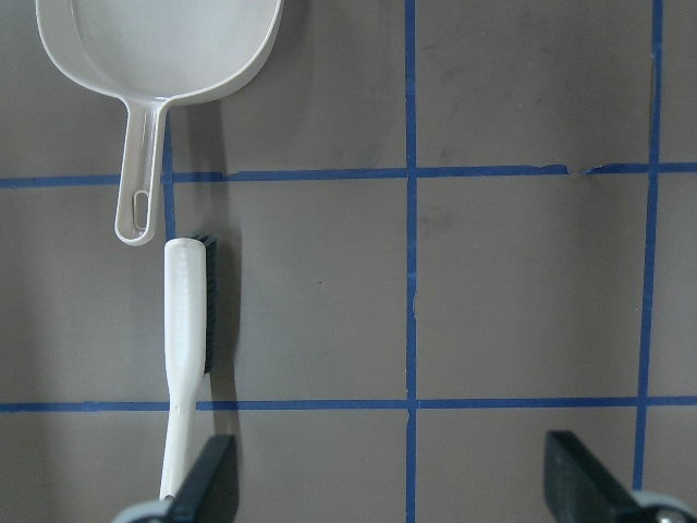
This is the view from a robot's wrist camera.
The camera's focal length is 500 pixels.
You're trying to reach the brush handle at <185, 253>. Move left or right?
Left
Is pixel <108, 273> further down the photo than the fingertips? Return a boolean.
False
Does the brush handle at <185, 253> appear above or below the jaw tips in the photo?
Above
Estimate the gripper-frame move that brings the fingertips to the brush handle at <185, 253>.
16.4 centimetres left, 3.8 centimetres up and 30.5 centimetres forward
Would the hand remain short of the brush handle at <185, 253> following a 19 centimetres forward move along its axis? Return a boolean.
True
